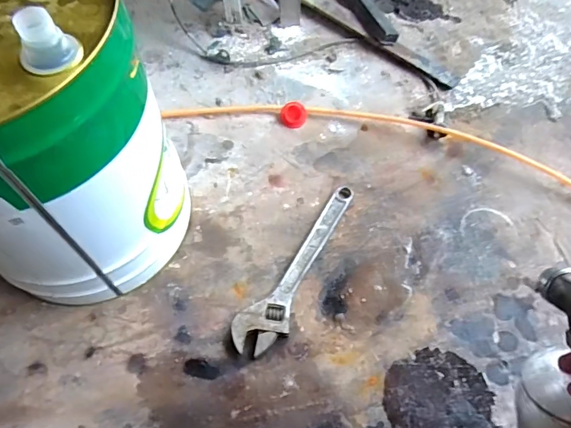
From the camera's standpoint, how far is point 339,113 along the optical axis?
0.760m

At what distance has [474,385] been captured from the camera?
55.1 centimetres

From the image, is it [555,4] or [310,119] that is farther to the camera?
[555,4]

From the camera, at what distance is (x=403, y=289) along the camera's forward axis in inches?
24.04

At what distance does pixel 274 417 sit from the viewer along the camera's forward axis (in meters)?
0.532

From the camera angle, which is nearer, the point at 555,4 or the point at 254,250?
the point at 254,250

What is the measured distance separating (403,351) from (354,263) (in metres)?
0.132

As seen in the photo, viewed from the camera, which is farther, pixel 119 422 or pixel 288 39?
pixel 288 39

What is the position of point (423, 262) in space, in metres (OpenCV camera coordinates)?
(0.196, 0.069, 0.631)

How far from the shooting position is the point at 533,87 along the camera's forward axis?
806 mm

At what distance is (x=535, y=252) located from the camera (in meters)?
0.640

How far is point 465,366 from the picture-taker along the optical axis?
1.843ft

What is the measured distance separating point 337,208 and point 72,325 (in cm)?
39.5

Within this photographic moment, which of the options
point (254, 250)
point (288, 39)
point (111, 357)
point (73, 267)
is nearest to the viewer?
point (73, 267)

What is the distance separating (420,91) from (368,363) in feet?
1.581

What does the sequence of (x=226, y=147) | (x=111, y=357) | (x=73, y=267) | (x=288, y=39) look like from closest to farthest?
(x=73, y=267) < (x=111, y=357) < (x=226, y=147) < (x=288, y=39)

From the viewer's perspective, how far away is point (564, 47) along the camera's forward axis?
2.831 ft

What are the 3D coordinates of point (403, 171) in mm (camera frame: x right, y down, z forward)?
(189, -69, 708)

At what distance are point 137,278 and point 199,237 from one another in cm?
10.3

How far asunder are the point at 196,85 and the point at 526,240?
0.585m

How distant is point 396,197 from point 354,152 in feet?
0.342

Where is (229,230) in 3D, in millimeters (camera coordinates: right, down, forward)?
(-82, 24, 650)

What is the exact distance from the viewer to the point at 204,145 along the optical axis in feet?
2.370
